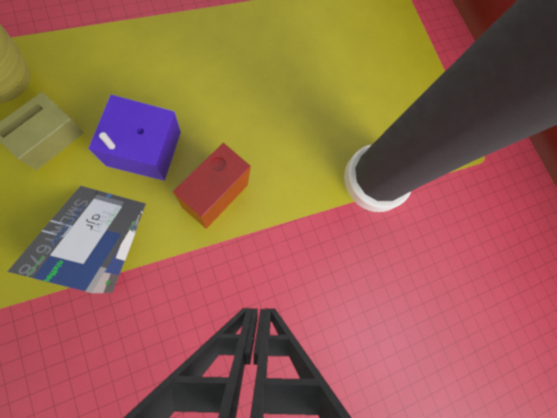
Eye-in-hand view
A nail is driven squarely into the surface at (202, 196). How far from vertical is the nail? roughly 0°
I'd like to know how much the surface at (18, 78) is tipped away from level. roughly 81°
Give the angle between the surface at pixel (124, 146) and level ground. roughly 0°
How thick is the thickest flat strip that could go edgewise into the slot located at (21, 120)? roughly 0.4 inches
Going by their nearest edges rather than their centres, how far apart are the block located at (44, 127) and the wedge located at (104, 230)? roughly 1.9 inches
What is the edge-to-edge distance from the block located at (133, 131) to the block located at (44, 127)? roughly 1.5 inches
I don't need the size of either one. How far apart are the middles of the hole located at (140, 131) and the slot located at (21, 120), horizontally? roughly 5.3 inches
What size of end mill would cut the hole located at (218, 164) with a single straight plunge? roughly 0.7 inches
